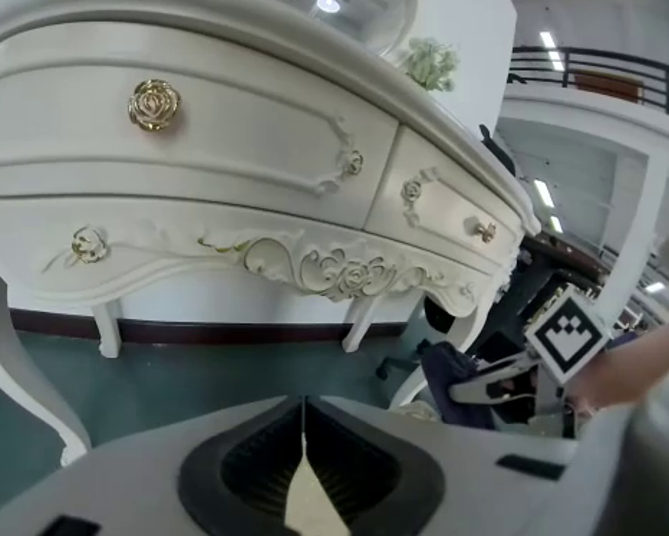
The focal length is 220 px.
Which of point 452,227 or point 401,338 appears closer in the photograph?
point 452,227

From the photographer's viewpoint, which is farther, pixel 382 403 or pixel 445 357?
pixel 382 403

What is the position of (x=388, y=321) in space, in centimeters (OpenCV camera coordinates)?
(28.8, 27.7, 111.8)

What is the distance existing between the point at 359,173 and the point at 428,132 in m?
0.092

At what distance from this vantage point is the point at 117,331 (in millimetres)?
433

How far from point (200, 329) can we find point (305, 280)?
63.7cm

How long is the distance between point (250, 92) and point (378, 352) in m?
1.101

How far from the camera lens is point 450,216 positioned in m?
0.283

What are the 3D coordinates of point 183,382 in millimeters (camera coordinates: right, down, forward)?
(-471, 363, 521)

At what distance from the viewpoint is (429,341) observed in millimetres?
1131

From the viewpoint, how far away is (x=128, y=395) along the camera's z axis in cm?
39.1

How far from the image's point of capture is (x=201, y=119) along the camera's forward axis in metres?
0.115

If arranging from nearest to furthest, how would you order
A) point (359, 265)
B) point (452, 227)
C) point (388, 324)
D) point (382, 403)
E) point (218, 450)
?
point (218, 450)
point (359, 265)
point (452, 227)
point (382, 403)
point (388, 324)

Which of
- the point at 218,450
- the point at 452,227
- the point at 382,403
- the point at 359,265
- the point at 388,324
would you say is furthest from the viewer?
the point at 388,324

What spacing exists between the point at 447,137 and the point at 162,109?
0.257 m

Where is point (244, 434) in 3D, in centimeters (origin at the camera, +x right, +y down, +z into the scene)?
(-3.0, 5.9, 5.9)

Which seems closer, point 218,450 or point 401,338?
point 218,450

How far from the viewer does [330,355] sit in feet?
2.955

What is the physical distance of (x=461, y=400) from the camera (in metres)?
0.224

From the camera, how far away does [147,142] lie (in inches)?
3.90

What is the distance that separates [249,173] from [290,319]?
0.741 meters

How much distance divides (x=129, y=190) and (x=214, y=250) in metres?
0.079

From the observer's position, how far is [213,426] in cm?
6.3
